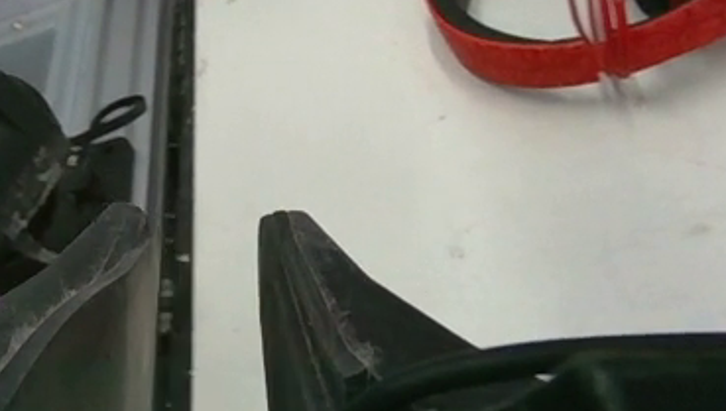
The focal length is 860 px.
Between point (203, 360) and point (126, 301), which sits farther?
point (203, 360)

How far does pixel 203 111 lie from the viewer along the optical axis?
53.8 centimetres

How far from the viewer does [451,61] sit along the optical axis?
49.9 centimetres

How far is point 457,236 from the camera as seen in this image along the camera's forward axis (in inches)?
16.98

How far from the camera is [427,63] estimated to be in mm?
505

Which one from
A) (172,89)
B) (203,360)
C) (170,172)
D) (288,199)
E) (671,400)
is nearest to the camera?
(671,400)

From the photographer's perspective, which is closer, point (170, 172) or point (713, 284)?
point (713, 284)

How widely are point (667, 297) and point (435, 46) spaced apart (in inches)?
7.90

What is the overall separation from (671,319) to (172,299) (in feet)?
0.794

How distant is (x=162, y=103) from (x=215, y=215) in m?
0.118

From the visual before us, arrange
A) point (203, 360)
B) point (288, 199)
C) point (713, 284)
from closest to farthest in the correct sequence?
point (713, 284) → point (203, 360) → point (288, 199)

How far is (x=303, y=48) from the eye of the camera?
21.48 inches

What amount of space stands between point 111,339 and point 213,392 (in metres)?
0.325

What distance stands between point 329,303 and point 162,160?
0.441m

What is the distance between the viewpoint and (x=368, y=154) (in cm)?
47.7

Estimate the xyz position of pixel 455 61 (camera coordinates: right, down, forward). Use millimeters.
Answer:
(51, -83, 499)

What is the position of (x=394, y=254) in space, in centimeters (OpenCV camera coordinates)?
(1.4, 2.4, 43.5)

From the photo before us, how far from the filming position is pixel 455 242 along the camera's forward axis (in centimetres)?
43.0

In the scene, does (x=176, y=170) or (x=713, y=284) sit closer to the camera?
(x=713, y=284)

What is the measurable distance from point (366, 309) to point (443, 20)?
0.387 metres

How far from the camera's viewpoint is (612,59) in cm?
42.5

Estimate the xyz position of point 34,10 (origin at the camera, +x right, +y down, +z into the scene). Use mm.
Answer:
(-270, -160, 662)

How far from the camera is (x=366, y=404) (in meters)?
0.067
